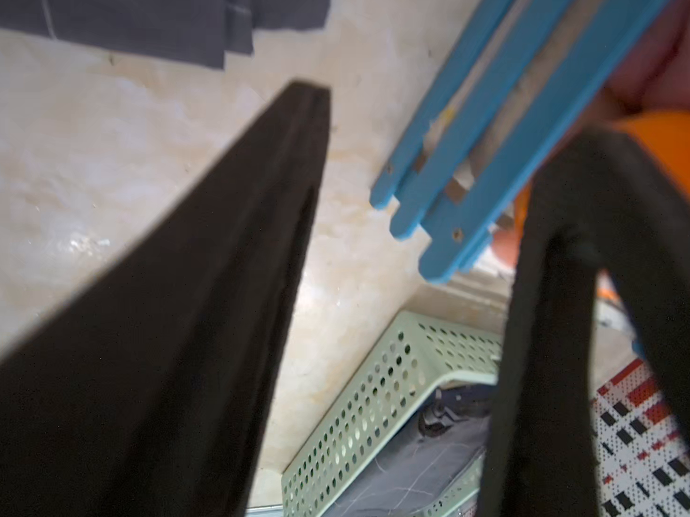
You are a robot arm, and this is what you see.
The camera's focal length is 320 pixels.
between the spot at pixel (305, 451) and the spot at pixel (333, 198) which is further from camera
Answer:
spot at pixel (305, 451)
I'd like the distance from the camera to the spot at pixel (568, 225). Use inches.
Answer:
3.0
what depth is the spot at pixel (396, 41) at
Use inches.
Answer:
7.5
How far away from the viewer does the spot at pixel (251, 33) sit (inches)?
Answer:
6.1
